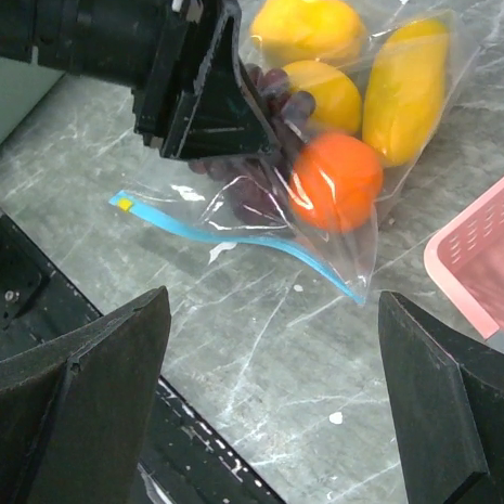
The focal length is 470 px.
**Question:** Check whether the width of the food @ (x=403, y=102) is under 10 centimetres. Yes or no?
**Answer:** Yes

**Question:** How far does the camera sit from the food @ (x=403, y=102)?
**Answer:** That's 35.9 centimetres.

